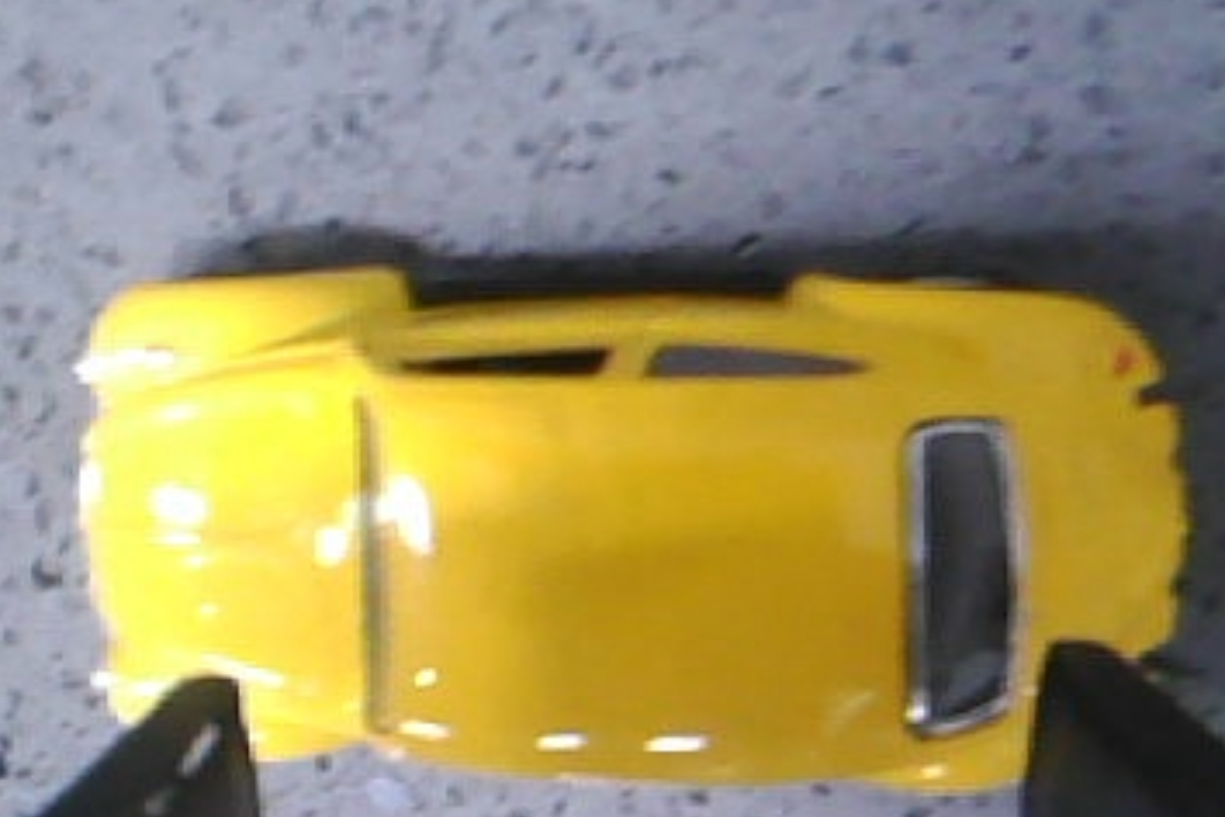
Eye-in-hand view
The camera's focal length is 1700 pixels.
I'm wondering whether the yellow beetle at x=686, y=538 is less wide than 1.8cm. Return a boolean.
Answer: false
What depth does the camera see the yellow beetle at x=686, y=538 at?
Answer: about 13.6cm
